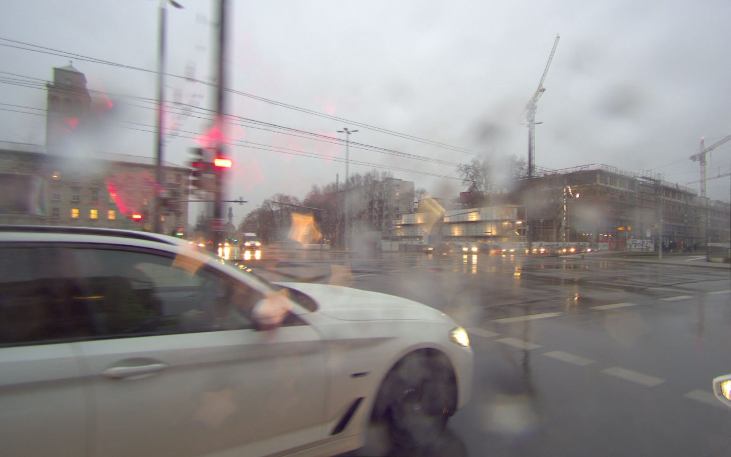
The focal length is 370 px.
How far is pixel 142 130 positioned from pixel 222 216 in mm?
11244

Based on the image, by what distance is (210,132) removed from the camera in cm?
979

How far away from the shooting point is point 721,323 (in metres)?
22.9

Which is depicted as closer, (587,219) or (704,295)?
(704,295)

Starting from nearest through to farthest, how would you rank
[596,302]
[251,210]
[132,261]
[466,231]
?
[132,261], [596,302], [251,210], [466,231]

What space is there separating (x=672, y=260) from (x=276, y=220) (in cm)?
2612

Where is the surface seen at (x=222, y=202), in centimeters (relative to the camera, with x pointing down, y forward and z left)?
(-73, 994, 386)

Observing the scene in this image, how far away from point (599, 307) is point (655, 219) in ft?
101

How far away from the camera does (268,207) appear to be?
1717 centimetres

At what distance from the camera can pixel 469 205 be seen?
7594cm

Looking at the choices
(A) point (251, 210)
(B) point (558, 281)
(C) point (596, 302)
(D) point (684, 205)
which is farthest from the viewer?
(B) point (558, 281)

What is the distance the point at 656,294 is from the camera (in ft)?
31.6

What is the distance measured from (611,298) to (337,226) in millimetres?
36321

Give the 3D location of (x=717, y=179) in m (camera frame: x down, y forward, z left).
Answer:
(-3.06, 23.34, -21.76)

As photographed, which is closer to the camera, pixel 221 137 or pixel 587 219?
pixel 221 137

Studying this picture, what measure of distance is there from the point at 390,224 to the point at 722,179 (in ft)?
127

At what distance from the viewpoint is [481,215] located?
7308cm

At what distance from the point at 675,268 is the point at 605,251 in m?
19.0

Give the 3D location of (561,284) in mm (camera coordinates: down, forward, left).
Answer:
(5359, 39505, -20324)

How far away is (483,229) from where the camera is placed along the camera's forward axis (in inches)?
2859

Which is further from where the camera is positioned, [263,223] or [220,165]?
[263,223]

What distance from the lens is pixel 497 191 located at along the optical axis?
79.2 meters

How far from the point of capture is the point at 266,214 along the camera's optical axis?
1699 centimetres
